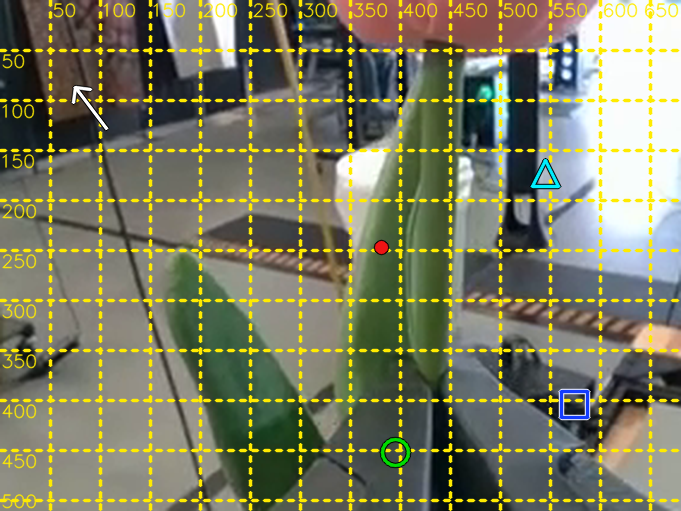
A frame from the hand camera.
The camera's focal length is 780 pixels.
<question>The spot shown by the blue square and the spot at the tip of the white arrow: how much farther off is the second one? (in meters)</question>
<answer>4.68 m</answer>
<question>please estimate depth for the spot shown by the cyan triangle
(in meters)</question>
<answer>4.19 m</answer>
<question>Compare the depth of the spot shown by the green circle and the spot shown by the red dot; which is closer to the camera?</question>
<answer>The spot shown by the green circle</answer>
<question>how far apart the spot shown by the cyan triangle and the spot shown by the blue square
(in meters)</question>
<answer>3.65 m</answer>
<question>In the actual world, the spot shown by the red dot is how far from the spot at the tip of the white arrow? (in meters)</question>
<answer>5.71 m</answer>
